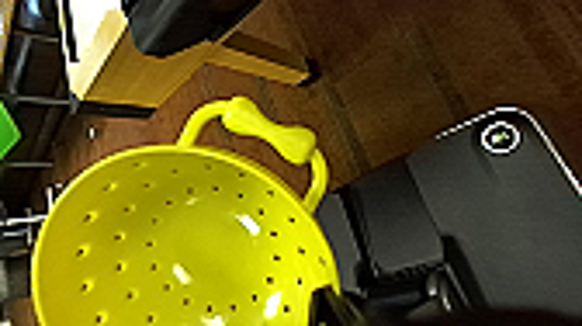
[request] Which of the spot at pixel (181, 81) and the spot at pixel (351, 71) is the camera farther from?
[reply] the spot at pixel (351, 71)
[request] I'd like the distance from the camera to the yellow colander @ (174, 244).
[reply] 16.8 centimeters
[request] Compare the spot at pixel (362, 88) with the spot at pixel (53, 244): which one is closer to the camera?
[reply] the spot at pixel (53, 244)
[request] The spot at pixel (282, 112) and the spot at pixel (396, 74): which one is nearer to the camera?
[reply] the spot at pixel (396, 74)
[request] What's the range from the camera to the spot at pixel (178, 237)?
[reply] 16.8 centimeters
